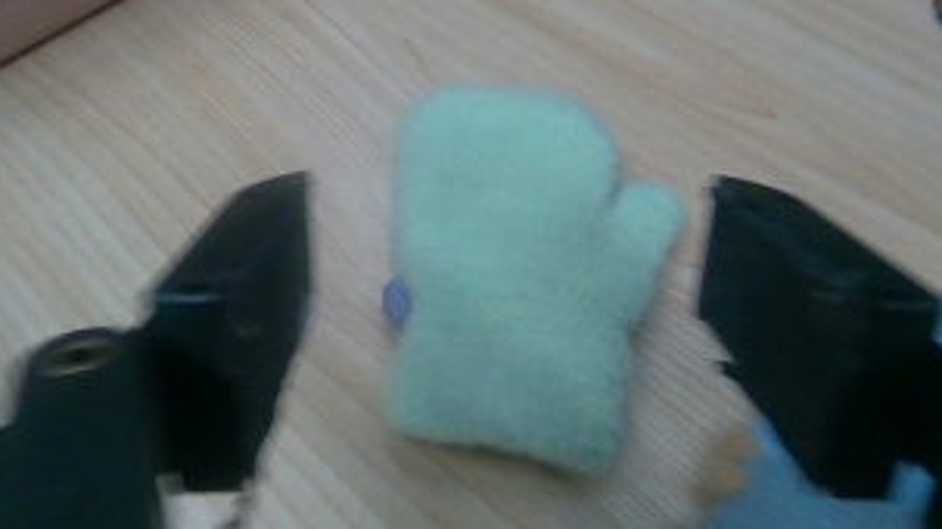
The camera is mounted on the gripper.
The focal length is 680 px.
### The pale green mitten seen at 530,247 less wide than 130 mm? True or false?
True

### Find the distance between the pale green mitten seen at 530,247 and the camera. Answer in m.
~0.186 m

